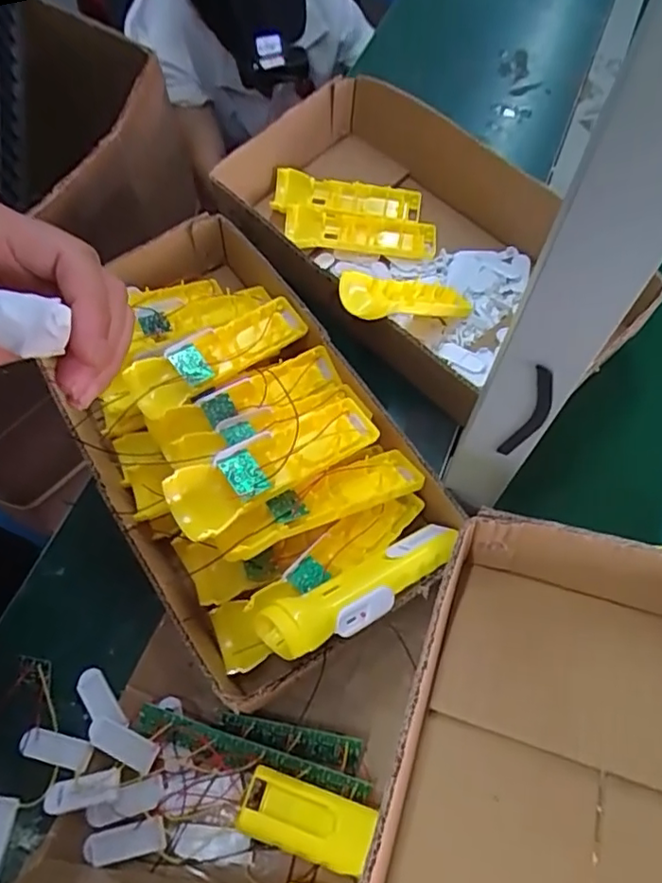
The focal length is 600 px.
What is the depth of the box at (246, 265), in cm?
49.5
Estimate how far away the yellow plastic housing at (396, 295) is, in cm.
56.9
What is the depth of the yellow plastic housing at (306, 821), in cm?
41.2
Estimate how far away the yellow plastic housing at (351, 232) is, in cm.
65.0
